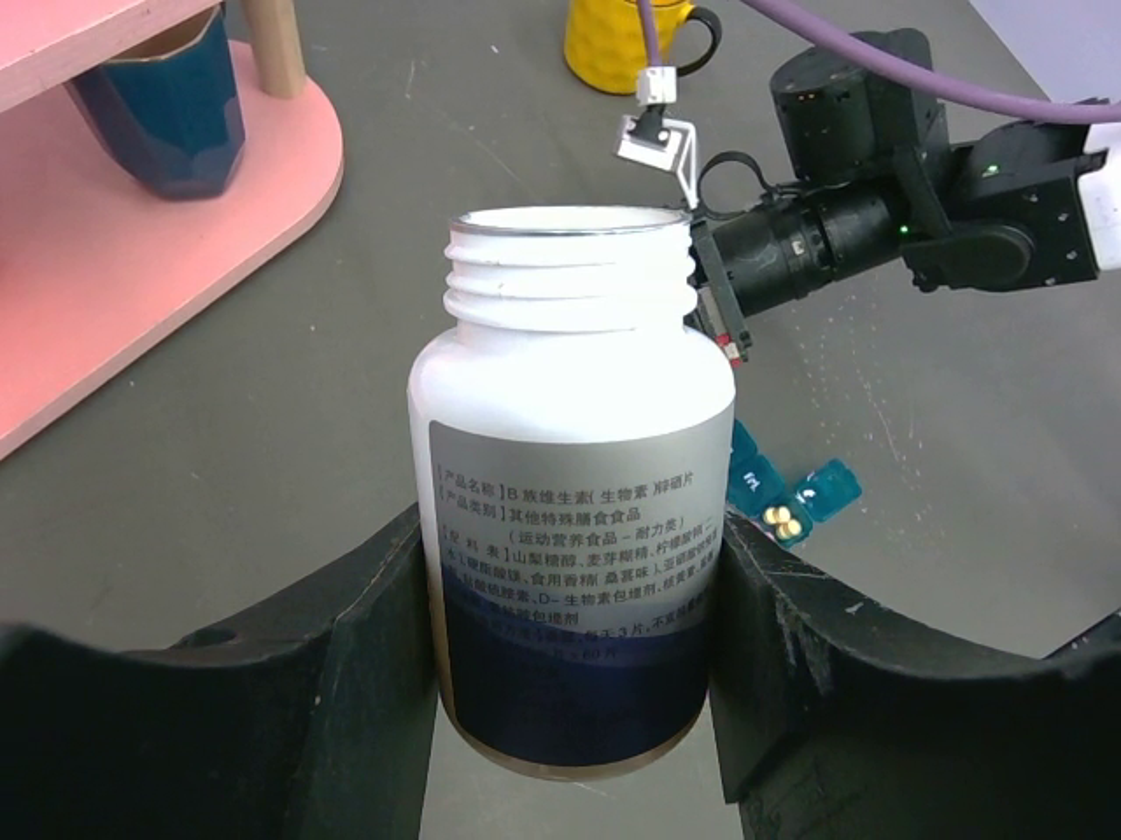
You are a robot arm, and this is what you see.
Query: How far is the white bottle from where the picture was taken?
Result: 8.6 centimeters
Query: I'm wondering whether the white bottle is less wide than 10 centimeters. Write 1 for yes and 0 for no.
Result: 1
